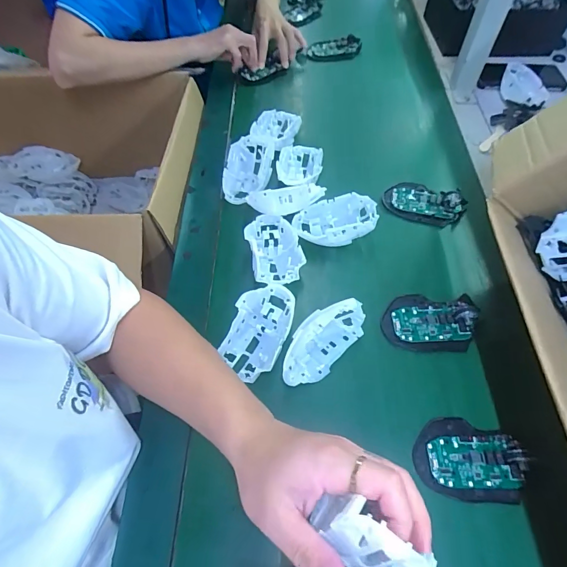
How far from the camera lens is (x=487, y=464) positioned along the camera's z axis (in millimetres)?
363

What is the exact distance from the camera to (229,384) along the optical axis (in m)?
0.33

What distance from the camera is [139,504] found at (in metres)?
0.36

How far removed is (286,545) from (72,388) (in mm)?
200

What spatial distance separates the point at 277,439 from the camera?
276 mm

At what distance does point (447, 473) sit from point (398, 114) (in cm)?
63.1

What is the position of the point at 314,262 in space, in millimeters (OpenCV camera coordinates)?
(43, -29, 510)

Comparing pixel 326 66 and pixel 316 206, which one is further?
pixel 326 66

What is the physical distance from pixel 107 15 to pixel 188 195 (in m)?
0.31

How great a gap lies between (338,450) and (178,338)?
0.594 ft

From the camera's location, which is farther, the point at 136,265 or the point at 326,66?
the point at 326,66

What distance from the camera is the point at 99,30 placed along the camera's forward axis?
581 millimetres

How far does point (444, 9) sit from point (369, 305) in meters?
0.72

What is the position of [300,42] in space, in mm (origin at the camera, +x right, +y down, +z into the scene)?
(35, -500, 761)

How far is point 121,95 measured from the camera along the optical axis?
2.272ft

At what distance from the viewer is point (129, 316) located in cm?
35.4

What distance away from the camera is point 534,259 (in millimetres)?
382

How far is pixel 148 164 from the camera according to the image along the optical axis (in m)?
0.81

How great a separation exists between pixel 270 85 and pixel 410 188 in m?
0.38

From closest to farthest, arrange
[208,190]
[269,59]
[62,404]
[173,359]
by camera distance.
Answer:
[62,404] < [173,359] < [208,190] < [269,59]

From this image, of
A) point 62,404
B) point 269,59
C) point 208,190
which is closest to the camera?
point 62,404

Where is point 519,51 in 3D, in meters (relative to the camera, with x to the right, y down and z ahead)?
(0.486, -0.477, 0.755)

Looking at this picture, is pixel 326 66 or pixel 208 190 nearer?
pixel 208 190
